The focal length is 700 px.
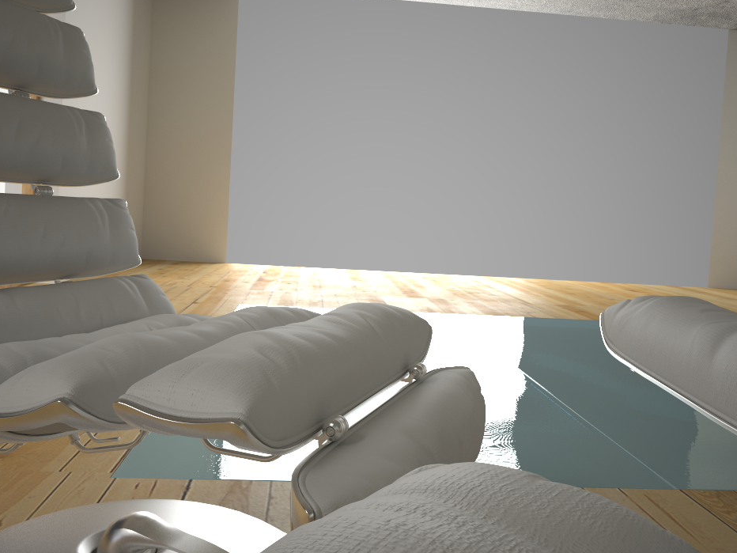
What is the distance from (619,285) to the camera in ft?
21.0

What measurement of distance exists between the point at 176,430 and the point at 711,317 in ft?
1.82

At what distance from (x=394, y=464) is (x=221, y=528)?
18.8 inches

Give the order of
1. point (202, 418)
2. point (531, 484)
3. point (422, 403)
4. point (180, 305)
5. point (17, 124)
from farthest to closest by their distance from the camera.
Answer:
1. point (180, 305)
2. point (17, 124)
3. point (422, 403)
4. point (202, 418)
5. point (531, 484)

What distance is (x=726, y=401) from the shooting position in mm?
628

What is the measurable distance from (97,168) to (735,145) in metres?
6.78

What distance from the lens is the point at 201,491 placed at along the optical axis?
1.29 metres

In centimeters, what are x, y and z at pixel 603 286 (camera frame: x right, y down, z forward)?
(206, 9, 613)

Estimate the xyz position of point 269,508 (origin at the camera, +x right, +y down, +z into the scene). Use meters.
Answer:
(-0.17, 0.40, 1.23)

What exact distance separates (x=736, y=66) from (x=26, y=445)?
6962 millimetres

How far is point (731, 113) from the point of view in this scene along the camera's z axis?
21.5ft

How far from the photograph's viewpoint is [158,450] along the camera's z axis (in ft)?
4.87

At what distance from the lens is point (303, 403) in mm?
641

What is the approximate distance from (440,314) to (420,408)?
298 centimetres

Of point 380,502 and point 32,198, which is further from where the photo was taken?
point 32,198

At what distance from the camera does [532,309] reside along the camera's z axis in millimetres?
4217

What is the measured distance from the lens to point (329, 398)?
0.70m

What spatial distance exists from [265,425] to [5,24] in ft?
2.69

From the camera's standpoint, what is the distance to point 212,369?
587mm

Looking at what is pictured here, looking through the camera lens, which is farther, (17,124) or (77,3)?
(77,3)

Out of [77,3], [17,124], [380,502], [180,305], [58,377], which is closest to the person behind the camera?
[380,502]

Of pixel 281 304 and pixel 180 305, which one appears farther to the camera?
pixel 281 304

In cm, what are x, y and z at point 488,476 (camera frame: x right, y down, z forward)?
(4, 7, 24)
